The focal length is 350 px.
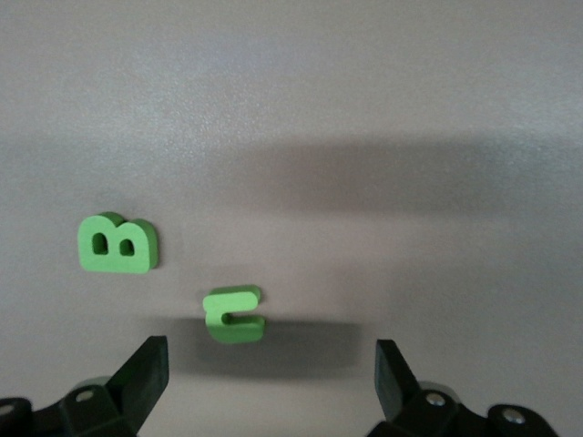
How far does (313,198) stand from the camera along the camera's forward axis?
14.8 cm

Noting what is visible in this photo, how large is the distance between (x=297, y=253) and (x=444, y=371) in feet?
0.288

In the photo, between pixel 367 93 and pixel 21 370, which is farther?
pixel 21 370

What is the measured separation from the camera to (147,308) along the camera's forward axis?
162 mm

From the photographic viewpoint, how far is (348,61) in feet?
0.449

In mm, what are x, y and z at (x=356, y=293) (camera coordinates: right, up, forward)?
(27, -31, 155)

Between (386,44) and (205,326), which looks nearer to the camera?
(386,44)

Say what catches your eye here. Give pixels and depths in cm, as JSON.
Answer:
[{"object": "small green letter", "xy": [233, 299], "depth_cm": 15.1}]

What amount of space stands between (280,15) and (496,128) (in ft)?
0.314

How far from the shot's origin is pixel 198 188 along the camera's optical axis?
149 millimetres

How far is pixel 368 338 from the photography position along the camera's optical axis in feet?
0.522

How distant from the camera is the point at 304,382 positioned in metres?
0.165

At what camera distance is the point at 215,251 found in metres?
0.155

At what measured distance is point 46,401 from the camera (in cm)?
17.4

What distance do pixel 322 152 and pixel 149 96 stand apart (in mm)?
74

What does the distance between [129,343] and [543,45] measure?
215 millimetres

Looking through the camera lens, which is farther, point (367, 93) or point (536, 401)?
point (536, 401)

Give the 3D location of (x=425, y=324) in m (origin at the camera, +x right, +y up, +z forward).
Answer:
(0.058, -0.045, 0.156)
